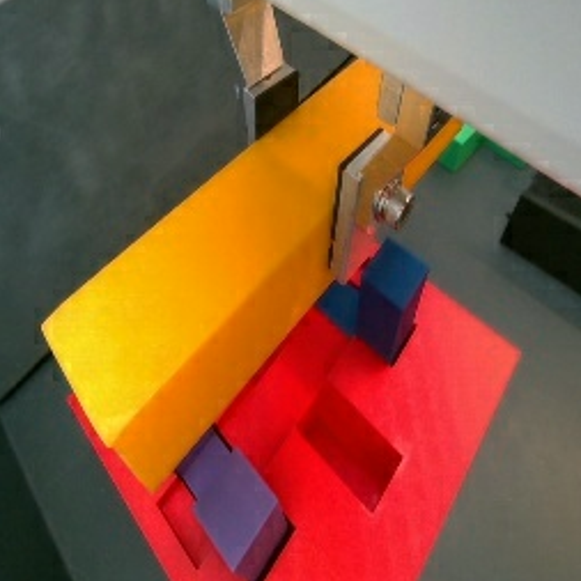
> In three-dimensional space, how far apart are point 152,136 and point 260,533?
32 cm.
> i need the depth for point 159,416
11 cm.
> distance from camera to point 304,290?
15 cm.
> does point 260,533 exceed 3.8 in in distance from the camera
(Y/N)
Y.
